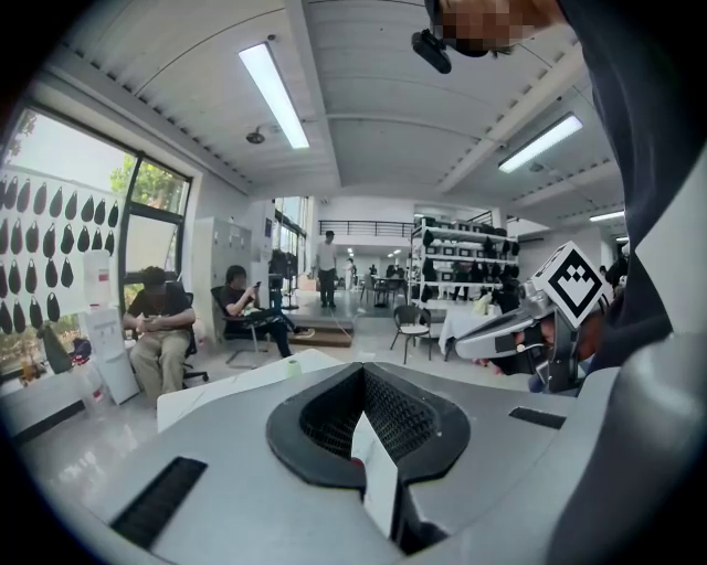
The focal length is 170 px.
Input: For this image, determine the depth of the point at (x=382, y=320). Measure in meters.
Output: 3.168 m.
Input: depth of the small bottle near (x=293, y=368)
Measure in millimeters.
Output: 457 mm.
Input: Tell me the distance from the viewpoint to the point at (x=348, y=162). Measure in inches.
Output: 91.6 in.
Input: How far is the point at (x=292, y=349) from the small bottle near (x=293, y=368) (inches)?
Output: 85.5 in.
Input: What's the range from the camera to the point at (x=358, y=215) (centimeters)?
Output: 506.9 cm.
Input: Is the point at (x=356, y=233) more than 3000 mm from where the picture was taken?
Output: Yes.
